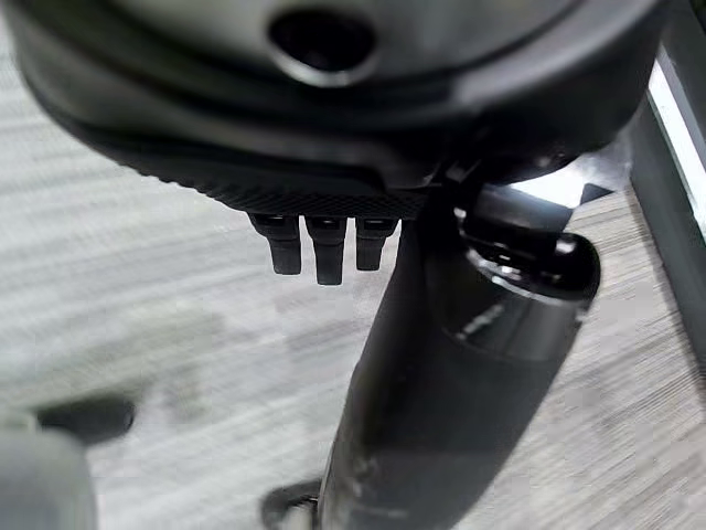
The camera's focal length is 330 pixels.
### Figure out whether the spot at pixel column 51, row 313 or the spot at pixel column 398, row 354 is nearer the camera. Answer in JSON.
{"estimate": "spot at pixel column 398, row 354"}

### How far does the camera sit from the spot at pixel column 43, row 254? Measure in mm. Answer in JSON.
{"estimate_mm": 515}

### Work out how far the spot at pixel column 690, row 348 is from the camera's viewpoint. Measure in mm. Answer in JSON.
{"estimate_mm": 834}

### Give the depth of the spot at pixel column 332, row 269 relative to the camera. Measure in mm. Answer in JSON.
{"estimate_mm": 175}

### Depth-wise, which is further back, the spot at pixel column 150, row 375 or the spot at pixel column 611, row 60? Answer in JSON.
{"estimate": "spot at pixel column 150, row 375"}

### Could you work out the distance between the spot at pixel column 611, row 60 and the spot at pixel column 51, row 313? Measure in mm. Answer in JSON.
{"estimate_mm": 697}

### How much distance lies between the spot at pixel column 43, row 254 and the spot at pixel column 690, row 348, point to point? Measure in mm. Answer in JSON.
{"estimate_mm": 1358}

